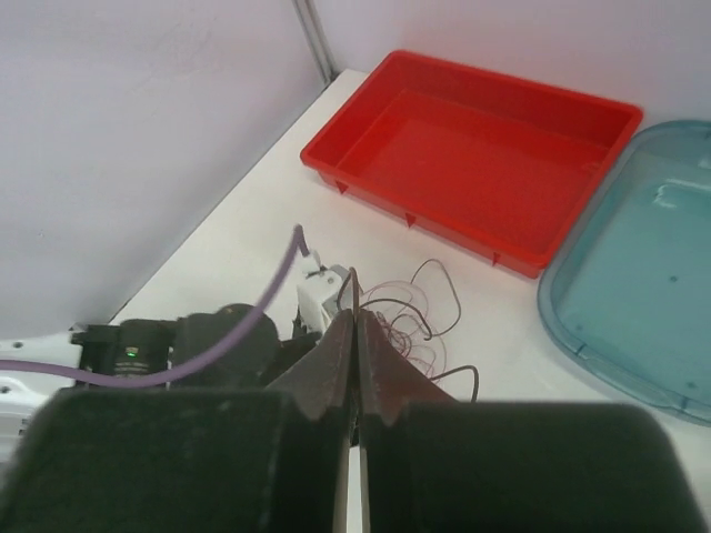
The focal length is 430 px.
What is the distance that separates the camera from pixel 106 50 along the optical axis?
2.079ft

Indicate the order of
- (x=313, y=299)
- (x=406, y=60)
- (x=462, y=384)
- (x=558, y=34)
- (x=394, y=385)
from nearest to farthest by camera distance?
(x=394, y=385)
(x=313, y=299)
(x=462, y=384)
(x=558, y=34)
(x=406, y=60)

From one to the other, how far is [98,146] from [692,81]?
0.851m

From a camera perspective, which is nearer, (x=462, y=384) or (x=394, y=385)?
(x=394, y=385)

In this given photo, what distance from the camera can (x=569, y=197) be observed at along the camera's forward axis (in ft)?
2.086

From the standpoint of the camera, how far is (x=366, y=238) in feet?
2.305

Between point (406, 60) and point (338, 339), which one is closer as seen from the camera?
point (338, 339)

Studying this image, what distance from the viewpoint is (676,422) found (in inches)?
18.59

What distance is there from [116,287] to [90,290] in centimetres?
4.6

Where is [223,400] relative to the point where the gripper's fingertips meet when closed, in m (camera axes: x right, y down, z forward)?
(-0.008, -0.008, -0.117)

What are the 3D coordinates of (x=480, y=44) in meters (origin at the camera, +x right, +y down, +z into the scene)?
(0.202, -0.359, 0.684)

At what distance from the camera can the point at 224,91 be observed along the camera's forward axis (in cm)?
81.6

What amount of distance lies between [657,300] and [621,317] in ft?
0.164

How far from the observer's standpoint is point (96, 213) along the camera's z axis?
0.731 metres

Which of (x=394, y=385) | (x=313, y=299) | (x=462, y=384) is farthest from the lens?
(x=462, y=384)

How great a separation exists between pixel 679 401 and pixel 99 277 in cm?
88.3

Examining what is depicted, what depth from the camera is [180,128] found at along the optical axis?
2.562 ft

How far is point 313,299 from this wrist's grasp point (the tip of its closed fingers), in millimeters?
240

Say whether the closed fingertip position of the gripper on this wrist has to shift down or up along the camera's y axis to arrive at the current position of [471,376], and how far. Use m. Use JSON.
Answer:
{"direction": "down", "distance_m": 0.123}

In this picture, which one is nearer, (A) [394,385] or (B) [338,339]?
(A) [394,385]

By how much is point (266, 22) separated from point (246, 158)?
0.265 m

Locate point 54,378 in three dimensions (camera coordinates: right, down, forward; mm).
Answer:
(-219, 80, 310)

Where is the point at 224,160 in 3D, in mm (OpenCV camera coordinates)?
(-269, -224, 886)

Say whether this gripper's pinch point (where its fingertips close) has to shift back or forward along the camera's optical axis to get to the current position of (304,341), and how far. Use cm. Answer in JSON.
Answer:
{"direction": "forward", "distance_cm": 24.2}

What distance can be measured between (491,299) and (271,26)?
66.4cm

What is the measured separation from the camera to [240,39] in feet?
2.591

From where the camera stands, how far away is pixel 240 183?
84.7cm
